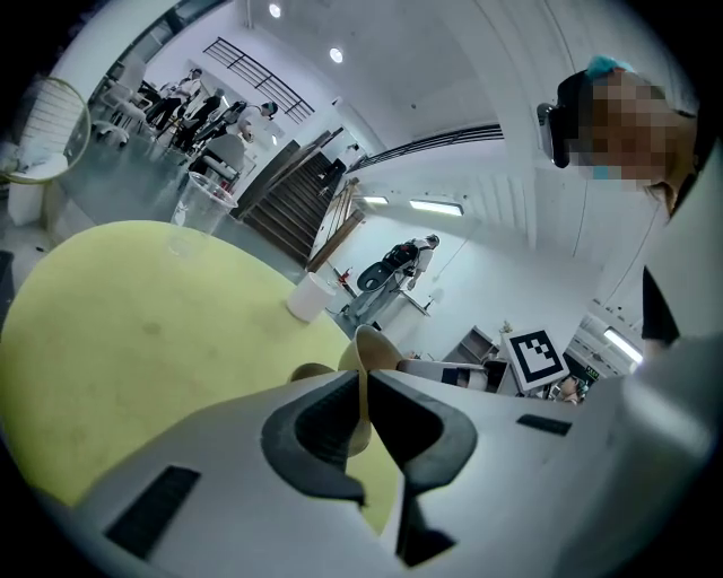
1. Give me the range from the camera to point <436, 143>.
243.3 cm.
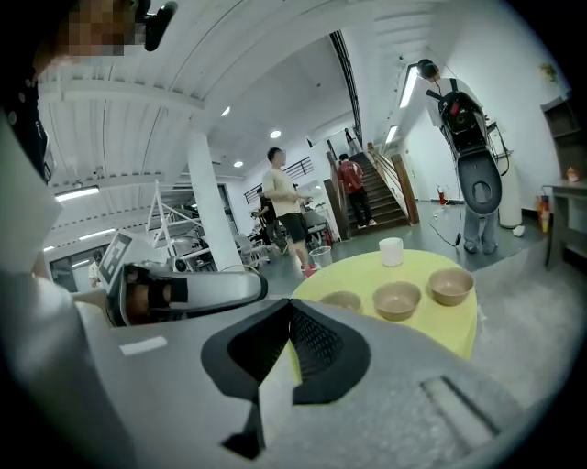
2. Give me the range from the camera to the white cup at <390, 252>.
44.1 cm.
